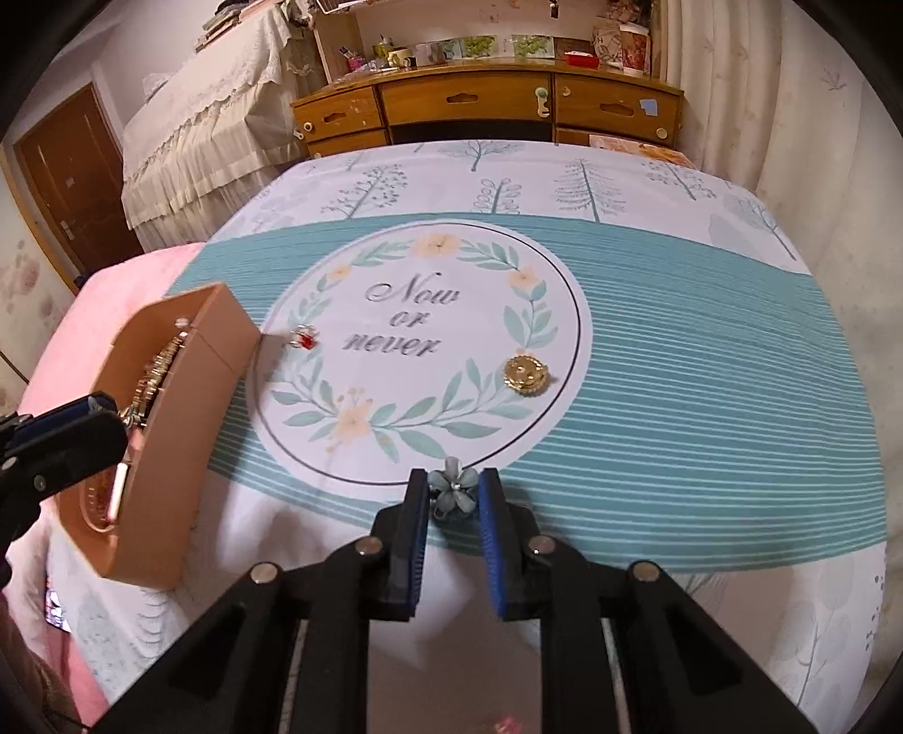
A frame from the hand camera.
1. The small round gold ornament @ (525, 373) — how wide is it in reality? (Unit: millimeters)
About 21 mm, judging by the image.
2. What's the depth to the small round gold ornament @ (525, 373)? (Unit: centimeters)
That's 15.5 cm.
